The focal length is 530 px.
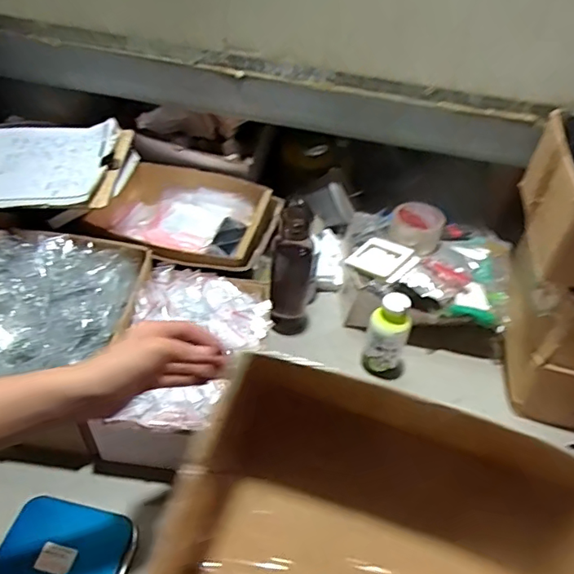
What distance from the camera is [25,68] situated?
83.8cm

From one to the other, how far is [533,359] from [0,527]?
727 millimetres

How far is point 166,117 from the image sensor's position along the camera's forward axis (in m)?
0.908

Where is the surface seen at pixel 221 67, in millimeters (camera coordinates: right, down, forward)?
(-100, -335, 825)

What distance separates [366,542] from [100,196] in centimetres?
61.8

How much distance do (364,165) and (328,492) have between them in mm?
842

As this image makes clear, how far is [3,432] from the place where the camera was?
0.416 meters

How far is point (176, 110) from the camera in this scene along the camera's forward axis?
0.892m

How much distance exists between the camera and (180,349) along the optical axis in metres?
0.481

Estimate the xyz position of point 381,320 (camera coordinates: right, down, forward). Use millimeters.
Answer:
(139, 50, 780)

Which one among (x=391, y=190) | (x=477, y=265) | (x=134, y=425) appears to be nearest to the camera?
(x=134, y=425)

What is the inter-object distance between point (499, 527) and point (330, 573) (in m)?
0.124

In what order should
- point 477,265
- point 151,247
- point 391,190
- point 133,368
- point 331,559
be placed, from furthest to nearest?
1. point 391,190
2. point 477,265
3. point 151,247
4. point 133,368
5. point 331,559

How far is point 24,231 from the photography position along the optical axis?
799 mm

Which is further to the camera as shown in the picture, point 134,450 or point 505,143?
point 505,143

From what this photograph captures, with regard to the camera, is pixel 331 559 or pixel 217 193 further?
pixel 217 193

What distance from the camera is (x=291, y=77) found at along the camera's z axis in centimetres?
82.5

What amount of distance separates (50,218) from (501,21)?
0.720 meters

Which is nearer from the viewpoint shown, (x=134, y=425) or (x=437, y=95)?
(x=134, y=425)

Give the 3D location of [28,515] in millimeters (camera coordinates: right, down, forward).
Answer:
(-299, 265, 598)

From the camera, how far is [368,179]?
110.4 cm

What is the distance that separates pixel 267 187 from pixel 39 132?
1.254 ft

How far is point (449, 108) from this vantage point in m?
0.824
